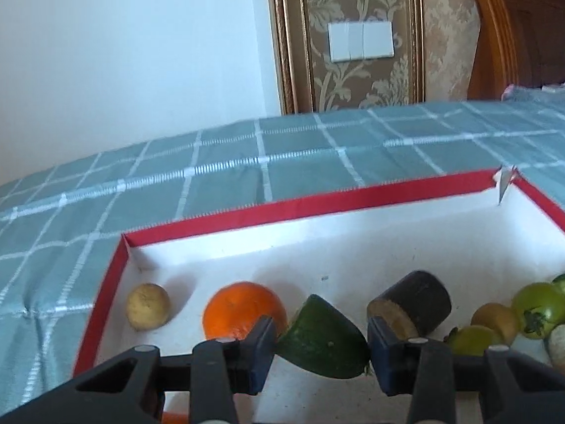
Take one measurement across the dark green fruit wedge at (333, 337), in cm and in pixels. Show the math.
True span ~ 2.5 cm
Edge pixels: (309, 371), (348, 318)
Apparent span = sqrt((348 - 309)**2 + (371 - 318)**2) = 66 px
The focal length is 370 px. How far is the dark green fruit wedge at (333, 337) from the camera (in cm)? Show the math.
Depth = focal length * true span / apparent span = 370 * 2.5 / 66 = 14.0 cm
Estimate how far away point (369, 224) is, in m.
0.28
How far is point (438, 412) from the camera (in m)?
0.07
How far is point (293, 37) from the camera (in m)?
0.70
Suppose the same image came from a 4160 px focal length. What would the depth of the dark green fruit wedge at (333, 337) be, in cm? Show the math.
Depth = focal length * true span / apparent span = 4160 * 2.5 / 66 = 157.6 cm
